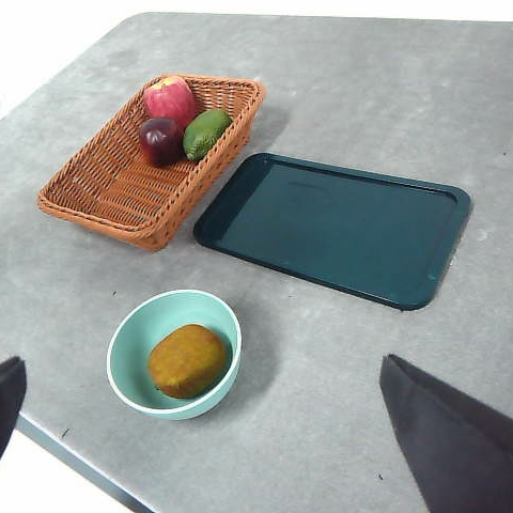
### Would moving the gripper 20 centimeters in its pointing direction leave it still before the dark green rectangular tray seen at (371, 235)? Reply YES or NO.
YES

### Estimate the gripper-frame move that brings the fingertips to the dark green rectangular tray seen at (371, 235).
Move 17.4 centimeters to the right, 9.0 centimeters down and 37.0 centimeters forward.

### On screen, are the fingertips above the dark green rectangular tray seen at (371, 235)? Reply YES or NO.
NO.

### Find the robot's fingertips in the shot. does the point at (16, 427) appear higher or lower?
In the shot, the point at (16, 427) appears lower than the robot's fingertips.

